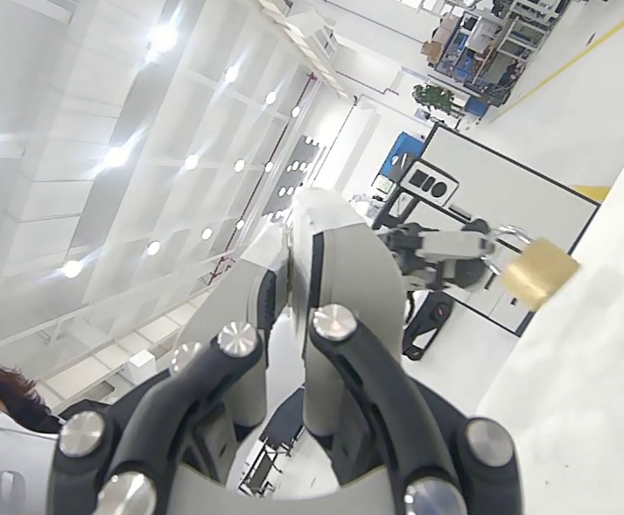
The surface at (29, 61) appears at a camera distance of 3.2 meters.
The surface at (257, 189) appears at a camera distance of 7.4 meters.
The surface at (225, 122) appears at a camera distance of 6.2 meters.
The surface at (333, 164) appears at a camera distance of 7.0 meters.
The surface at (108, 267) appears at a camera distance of 5.6 meters.
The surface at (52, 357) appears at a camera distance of 5.5 meters.
